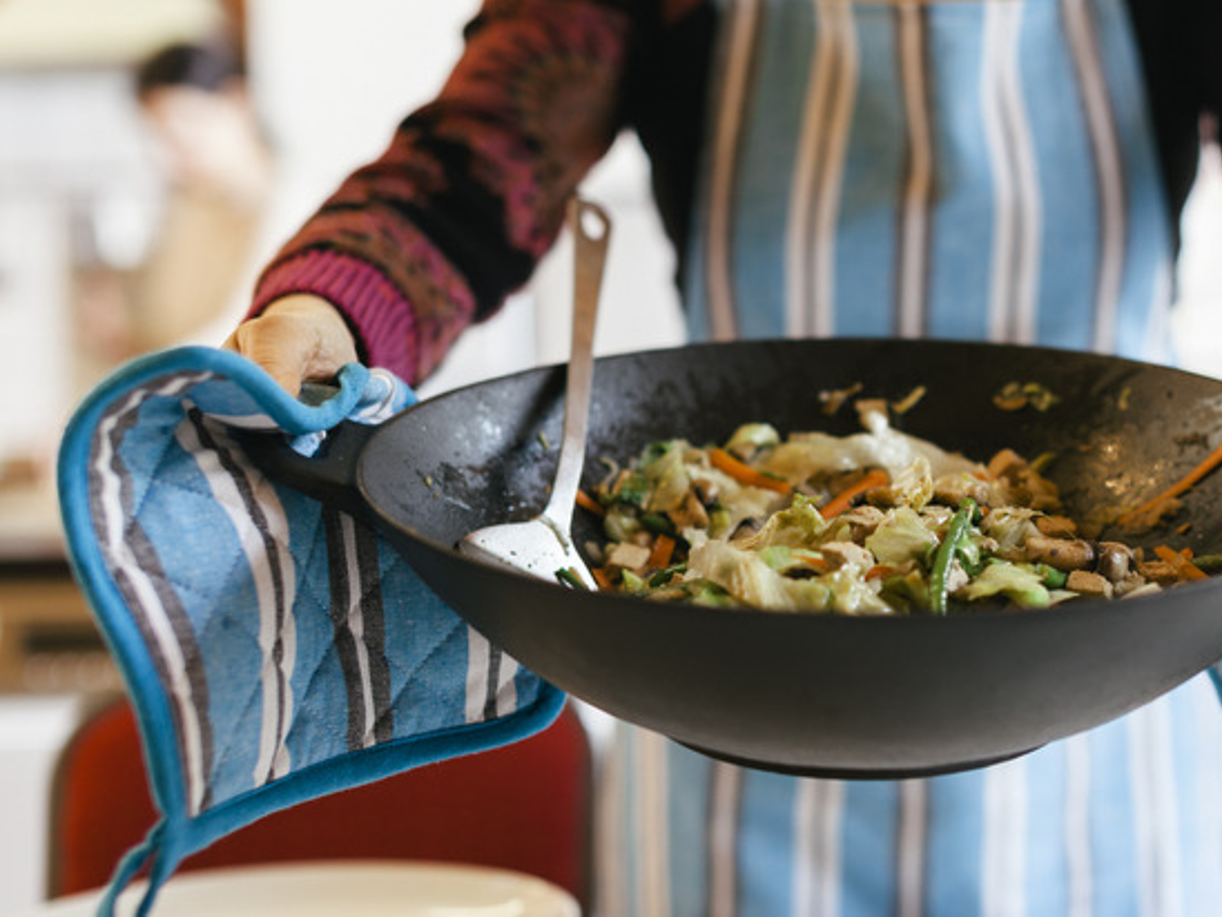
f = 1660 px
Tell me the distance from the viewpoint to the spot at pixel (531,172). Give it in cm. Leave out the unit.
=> 93.0
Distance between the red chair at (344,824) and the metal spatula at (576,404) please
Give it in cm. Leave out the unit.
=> 59.8
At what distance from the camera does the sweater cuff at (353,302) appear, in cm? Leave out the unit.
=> 75.6
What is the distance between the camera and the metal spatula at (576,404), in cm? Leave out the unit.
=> 72.1
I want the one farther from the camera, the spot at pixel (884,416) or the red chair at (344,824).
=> red chair at (344,824)
